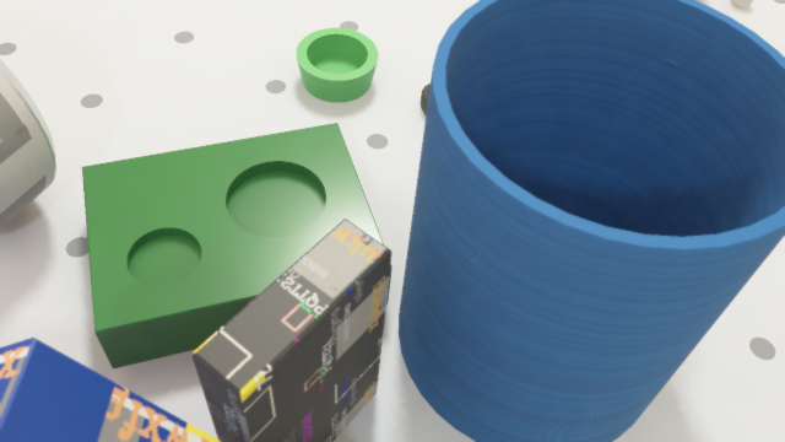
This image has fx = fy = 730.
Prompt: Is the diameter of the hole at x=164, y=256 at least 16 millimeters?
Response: yes

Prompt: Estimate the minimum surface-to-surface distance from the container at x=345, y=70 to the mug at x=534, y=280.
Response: approx. 83 millimeters

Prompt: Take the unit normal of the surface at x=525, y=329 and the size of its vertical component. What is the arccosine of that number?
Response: approx. 90°

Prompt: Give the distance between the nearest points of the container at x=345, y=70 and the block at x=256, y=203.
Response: approx. 34 millimeters

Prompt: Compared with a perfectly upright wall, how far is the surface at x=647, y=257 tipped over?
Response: approx. 0°

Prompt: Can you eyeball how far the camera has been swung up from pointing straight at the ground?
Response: approx. 39°

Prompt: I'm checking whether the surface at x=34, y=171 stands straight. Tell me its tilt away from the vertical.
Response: approx. 10°

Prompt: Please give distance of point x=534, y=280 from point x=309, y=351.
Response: approx. 53 millimeters

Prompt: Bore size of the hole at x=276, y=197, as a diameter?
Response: approx. 35 millimeters

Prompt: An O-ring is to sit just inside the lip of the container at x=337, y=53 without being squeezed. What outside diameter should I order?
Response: approx. 27 millimeters

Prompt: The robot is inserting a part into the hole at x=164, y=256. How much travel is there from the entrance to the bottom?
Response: approx. 4 millimeters

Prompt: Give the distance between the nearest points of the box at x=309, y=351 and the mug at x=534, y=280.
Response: approx. 13 millimeters

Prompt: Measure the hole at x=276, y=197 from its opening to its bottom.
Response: approx. 6 millimeters

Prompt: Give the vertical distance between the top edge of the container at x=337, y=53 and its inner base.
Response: approx. 12 millimeters

